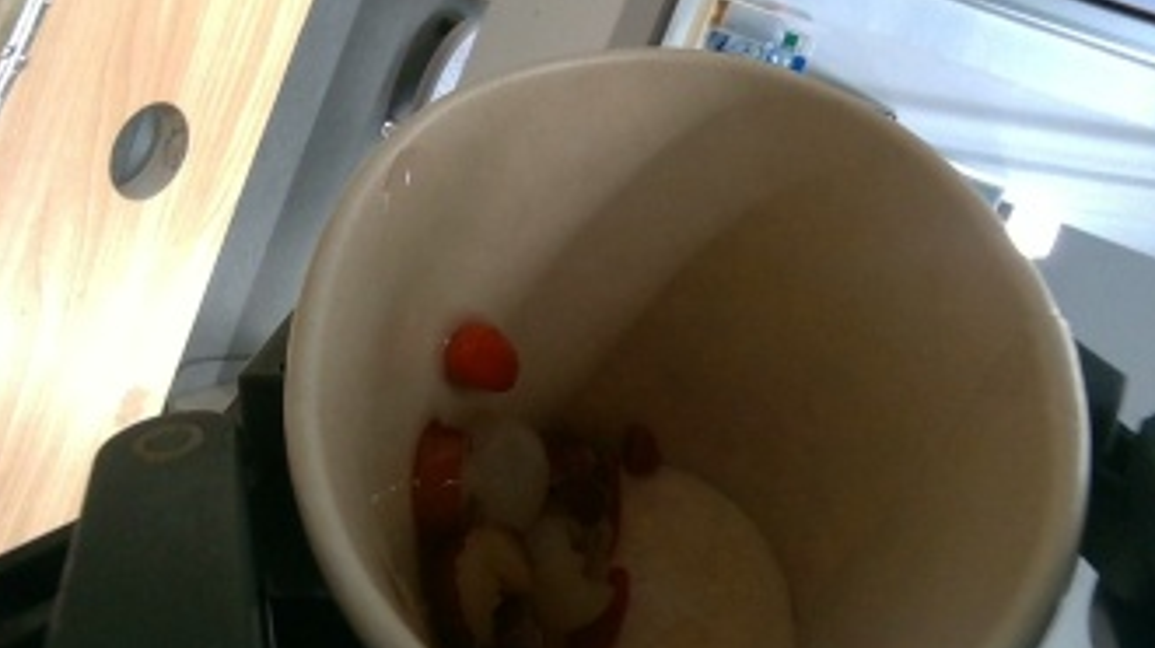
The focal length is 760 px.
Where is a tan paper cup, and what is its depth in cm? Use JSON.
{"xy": [761, 288], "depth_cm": 11.7}
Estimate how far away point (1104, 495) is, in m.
0.070
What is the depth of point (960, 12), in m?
1.335
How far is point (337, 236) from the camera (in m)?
0.076
